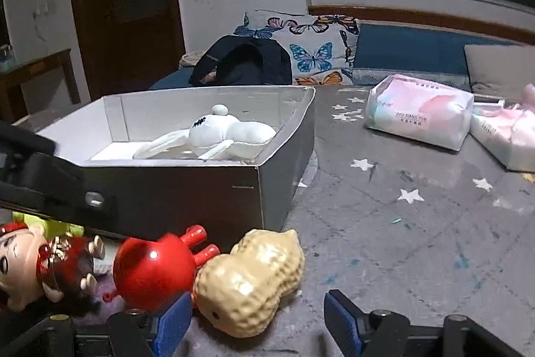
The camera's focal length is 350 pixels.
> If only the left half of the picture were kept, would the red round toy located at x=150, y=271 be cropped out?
No
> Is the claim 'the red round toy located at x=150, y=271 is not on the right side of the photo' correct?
Yes
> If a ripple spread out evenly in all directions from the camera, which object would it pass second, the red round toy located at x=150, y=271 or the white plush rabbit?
The white plush rabbit
